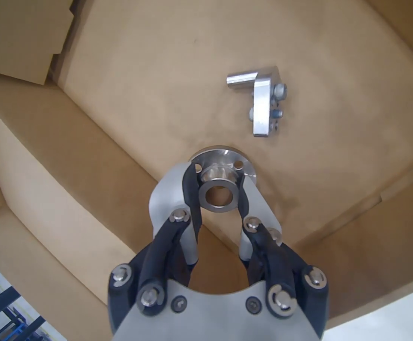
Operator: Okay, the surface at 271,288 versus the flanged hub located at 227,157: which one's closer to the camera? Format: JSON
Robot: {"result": "surface at 271,288"}
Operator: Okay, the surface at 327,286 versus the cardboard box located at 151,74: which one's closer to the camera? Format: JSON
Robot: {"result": "surface at 327,286"}
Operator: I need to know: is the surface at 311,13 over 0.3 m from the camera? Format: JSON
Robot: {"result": false}
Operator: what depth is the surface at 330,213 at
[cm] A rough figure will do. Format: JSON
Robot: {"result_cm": 14}
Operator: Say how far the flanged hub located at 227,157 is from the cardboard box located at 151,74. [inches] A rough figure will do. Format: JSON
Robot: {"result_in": 4}
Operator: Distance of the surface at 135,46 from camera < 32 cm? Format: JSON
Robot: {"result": true}
